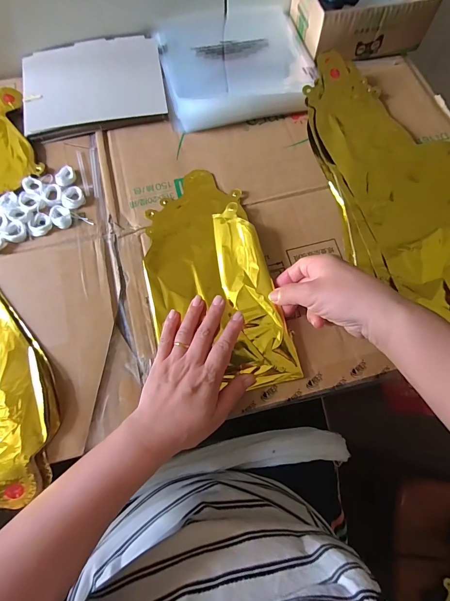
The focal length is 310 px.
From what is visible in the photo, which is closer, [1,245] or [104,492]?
[104,492]

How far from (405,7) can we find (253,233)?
419 mm

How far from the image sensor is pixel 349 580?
0.879 feet

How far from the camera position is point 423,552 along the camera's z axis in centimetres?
57.2

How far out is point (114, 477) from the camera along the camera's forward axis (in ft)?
0.861

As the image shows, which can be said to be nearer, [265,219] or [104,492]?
[104,492]

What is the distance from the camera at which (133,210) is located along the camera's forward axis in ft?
1.340

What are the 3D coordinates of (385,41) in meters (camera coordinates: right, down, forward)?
(0.252, -0.406, 0.483)

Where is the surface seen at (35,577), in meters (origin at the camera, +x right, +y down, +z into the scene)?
(-0.140, 0.204, 0.226)

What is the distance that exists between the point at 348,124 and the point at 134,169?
312mm

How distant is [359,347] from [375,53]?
1.582 ft

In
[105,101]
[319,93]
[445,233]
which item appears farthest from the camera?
[105,101]

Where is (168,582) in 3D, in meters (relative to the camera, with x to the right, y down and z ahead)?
(-0.054, 0.269, 0.293)

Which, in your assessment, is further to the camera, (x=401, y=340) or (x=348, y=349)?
(x=348, y=349)

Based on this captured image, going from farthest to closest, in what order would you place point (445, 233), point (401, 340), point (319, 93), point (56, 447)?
1. point (319, 93)
2. point (445, 233)
3. point (56, 447)
4. point (401, 340)

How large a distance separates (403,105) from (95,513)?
2.106 feet

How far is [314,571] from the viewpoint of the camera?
294mm

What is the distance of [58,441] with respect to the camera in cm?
32.0

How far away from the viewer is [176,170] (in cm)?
43.3

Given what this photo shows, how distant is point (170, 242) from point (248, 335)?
0.148 meters

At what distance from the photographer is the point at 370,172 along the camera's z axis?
415 mm

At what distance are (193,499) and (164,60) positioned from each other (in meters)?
0.630

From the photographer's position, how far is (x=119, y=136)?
457 mm
